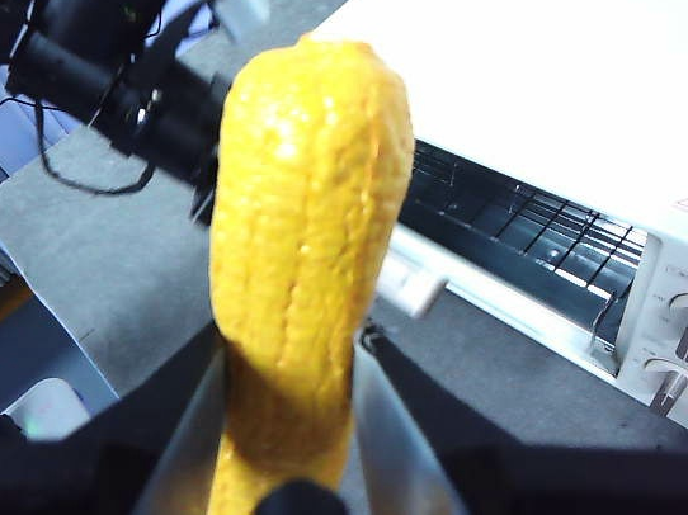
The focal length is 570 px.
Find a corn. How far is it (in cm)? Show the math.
Location: (305, 289)
Endpoints: (209, 278), (374, 294)
Span in the image = √((374 − 209)² + (294 − 278)²) = 166 px
Physical span ≈ 3.3 cm
Depth = focal length × physical span ÷ span in the image = 570 × 3.3 ÷ 166 = 11.3 cm
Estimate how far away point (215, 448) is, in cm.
6.1
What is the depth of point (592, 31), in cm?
37.6
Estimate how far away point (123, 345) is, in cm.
56.6
